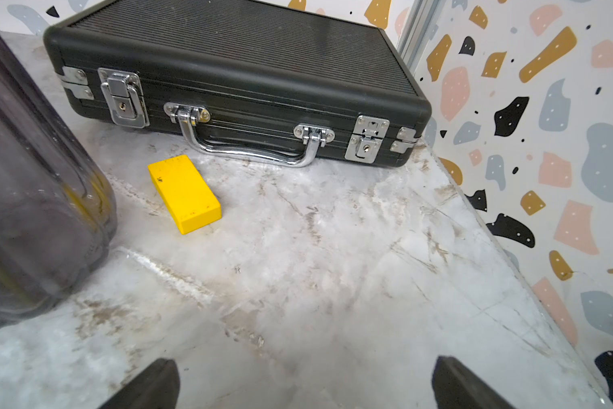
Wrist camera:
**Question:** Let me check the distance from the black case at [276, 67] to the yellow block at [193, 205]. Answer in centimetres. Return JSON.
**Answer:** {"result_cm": 12.1}

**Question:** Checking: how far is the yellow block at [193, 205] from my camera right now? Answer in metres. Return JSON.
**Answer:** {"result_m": 0.188}

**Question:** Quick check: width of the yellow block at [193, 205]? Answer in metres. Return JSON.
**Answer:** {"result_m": 0.030}

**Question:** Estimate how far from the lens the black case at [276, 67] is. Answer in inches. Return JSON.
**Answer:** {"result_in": 8.6}

